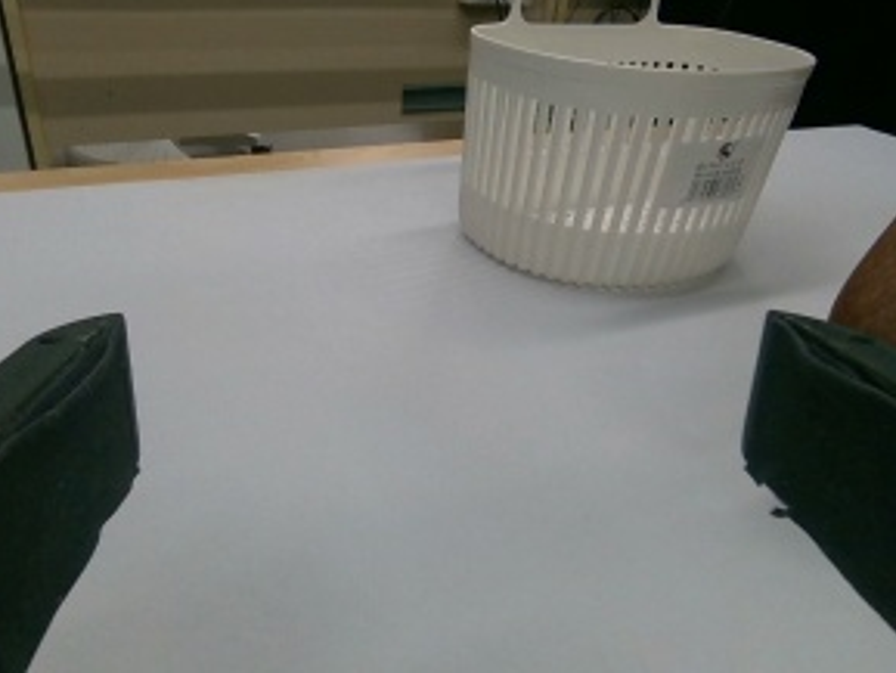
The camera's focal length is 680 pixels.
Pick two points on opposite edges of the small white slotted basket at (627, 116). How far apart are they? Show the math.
True size ≈ 14.2 cm
Opposite edges: (472, 52), (763, 176)
Size in pixels = √((763 − 472)² + (176 − 52)²) = 316 px
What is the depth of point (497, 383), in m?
0.25
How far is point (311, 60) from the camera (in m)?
1.44
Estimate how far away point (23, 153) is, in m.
1.29
